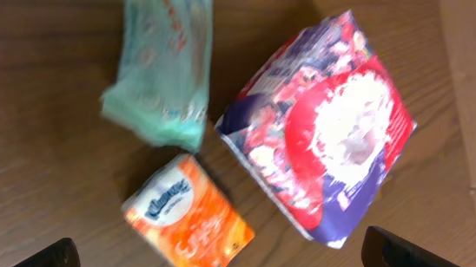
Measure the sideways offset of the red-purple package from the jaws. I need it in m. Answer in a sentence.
Compared with the fingertips, the red-purple package sits off to the side by 0.064 metres right.

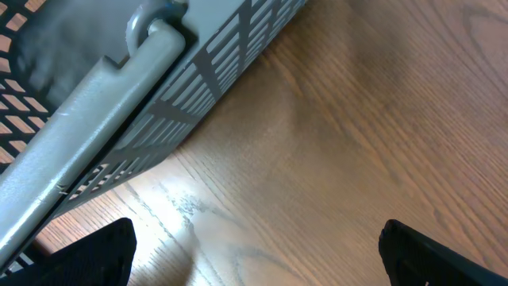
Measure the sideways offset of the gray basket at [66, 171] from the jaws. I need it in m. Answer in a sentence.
Compared with the fingertips, the gray basket sits off to the side by 0.055 metres left.

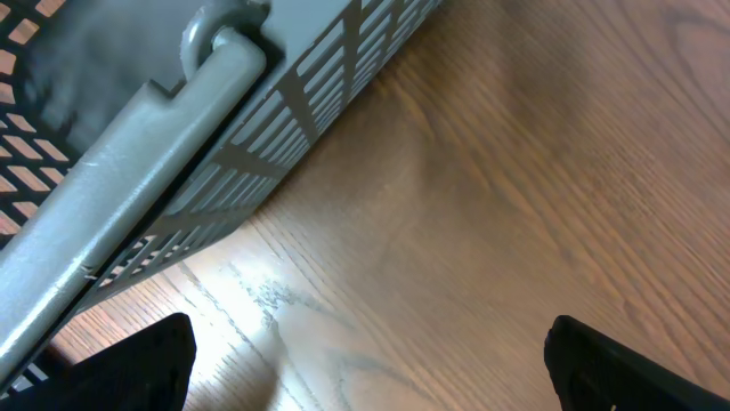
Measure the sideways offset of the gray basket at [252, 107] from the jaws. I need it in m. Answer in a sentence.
Compared with the fingertips, the gray basket sits off to the side by 0.038 metres left.

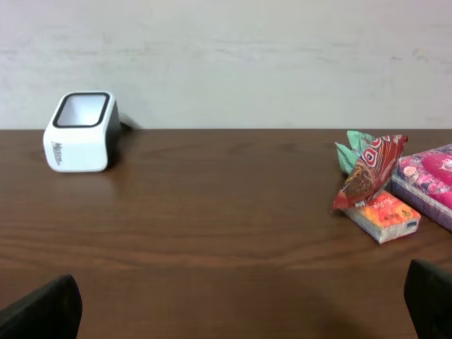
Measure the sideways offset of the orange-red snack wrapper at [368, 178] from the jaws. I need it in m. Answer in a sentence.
Compared with the fingertips, the orange-red snack wrapper at [368, 178] sits off to the side by 0.153 metres right.

